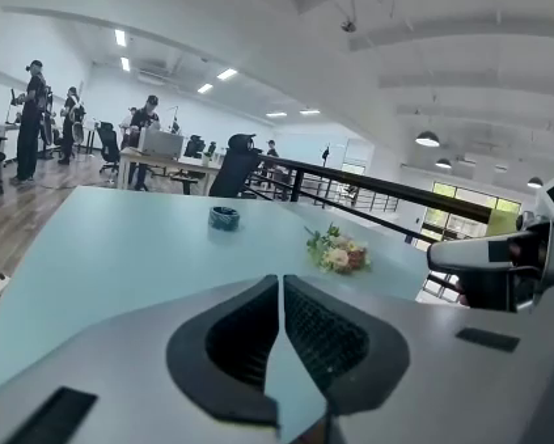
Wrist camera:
I need the actual distance from the spot at pixel (182, 42) to the spot at pixel (355, 142), not the on-screen one.
Answer:
4.53 metres.
How far would I have to move to get from the spot at pixel (131, 254) to the spot at pixel (163, 66) in a straight line?
Answer:
6.44 metres.
Okay, the spot at pixel (163, 66) versus the spot at pixel (354, 49): which one's closer to the camera?
Answer:
The spot at pixel (354, 49).
For this image, determine the depth of the spot at pixel (355, 142).
Answer:
4.73 metres.
